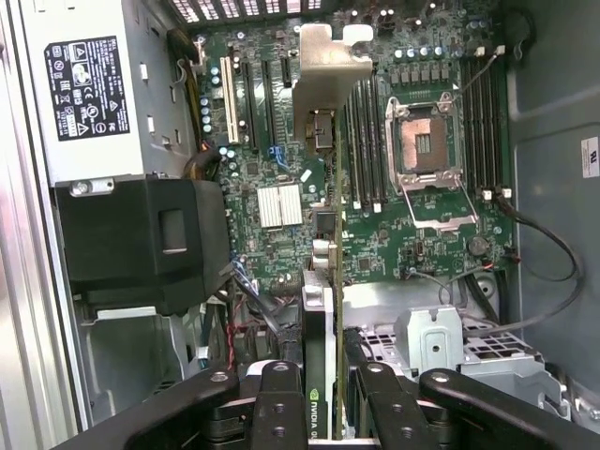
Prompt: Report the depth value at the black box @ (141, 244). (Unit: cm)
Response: 26

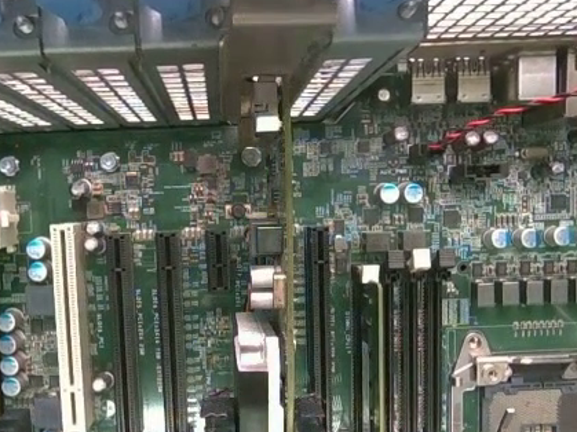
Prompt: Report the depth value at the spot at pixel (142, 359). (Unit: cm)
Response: 22

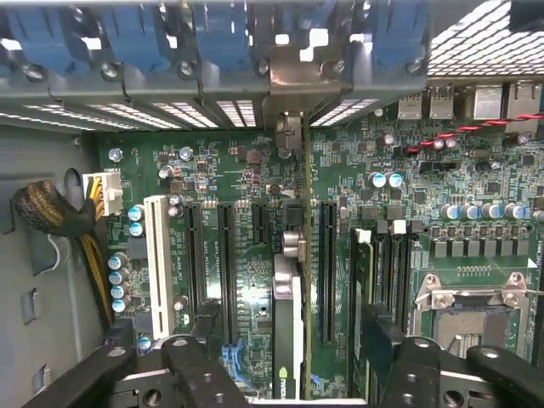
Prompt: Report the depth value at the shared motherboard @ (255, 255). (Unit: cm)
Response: 21

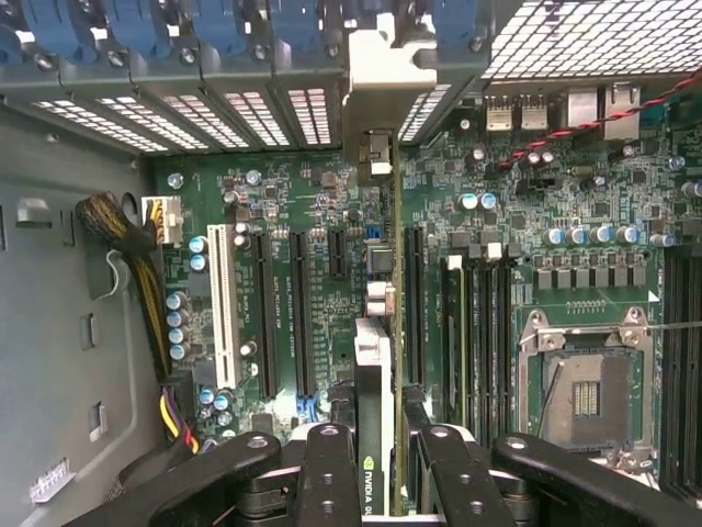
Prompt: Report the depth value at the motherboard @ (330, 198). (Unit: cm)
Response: 23

